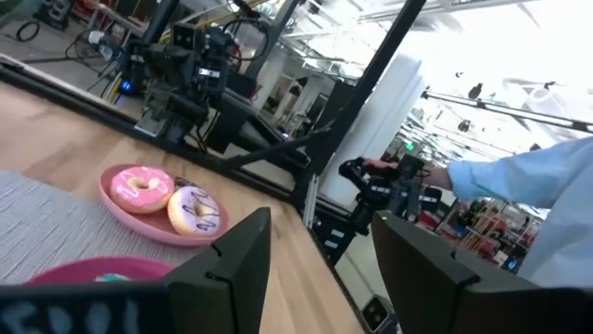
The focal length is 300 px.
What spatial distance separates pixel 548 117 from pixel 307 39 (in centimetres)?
295.0

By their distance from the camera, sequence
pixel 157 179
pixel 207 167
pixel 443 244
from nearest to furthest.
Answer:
pixel 443 244 → pixel 157 179 → pixel 207 167

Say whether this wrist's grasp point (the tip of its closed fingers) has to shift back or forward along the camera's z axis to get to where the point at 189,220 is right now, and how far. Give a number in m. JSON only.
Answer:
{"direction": "forward", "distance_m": 0.271}

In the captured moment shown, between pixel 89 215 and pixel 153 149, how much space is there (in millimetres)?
245

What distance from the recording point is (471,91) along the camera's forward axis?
3703 mm

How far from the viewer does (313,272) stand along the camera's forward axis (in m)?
0.484

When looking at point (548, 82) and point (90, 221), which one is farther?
point (548, 82)

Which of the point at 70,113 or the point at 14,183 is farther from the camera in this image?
the point at 70,113

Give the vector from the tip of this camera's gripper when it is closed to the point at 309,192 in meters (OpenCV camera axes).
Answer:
(0.013, 0.034, 0.603)

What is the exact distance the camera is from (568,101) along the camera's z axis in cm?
308.1

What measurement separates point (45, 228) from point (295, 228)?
39.9cm

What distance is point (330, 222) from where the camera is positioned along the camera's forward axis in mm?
775

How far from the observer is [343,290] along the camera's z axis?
1.598ft

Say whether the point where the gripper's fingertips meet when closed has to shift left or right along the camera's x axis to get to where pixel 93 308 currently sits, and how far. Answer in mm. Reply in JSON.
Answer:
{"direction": "left", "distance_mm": 34}

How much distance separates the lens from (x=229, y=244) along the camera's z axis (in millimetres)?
75

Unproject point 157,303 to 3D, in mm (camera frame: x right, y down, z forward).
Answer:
(-17, 16, 35)

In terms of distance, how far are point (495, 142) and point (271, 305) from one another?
4183 mm

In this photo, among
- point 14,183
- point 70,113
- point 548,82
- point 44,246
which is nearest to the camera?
point 44,246

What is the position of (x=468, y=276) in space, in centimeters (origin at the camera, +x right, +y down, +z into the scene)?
(3.5, 2.2, 6.2)

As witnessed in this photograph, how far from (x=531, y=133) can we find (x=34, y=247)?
4.430m

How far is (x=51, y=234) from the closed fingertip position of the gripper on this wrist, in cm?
29.8

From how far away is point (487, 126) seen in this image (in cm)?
373.3

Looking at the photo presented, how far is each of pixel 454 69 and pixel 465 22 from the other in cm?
53.5

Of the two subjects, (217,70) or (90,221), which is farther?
(217,70)

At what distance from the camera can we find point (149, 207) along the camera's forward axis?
36.7 cm

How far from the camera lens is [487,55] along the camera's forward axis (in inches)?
137.39

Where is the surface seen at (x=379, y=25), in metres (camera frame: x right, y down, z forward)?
(0.995, -1.787, 3.697)
